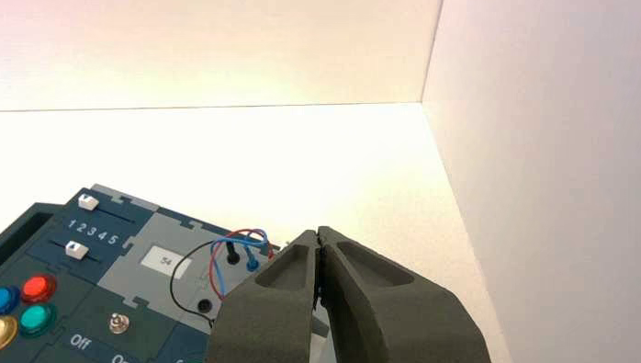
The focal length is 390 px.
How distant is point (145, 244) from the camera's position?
416 mm

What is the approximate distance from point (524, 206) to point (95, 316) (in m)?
0.417

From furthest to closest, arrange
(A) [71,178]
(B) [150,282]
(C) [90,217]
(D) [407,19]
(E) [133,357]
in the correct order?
(D) [407,19]
(A) [71,178]
(C) [90,217]
(B) [150,282]
(E) [133,357]

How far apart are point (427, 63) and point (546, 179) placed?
32.1 cm

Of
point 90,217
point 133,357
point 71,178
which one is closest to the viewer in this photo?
point 133,357

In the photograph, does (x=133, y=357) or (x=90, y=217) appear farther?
(x=90, y=217)

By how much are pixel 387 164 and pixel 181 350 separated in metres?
0.340

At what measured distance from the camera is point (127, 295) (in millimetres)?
375

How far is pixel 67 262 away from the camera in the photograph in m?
0.397

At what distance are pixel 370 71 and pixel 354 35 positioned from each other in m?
0.066

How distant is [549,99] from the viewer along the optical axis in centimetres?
33.7

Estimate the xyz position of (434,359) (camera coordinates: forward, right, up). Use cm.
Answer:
(7.2, 2.1, -3.2)

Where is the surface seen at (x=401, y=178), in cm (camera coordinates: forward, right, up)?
(52.2, 10.6, 0.4)

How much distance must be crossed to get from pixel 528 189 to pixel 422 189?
152mm

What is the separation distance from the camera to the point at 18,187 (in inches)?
19.14

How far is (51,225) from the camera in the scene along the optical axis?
43.0 cm

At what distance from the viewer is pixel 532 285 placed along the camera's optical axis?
372 mm

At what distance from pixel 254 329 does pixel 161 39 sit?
1.864ft

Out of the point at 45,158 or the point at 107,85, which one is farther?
the point at 107,85

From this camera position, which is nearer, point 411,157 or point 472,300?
point 472,300

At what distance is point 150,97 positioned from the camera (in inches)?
23.92

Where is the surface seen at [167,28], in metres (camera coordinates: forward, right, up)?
(0.534, -0.217, 0.217)

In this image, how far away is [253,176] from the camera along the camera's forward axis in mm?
516
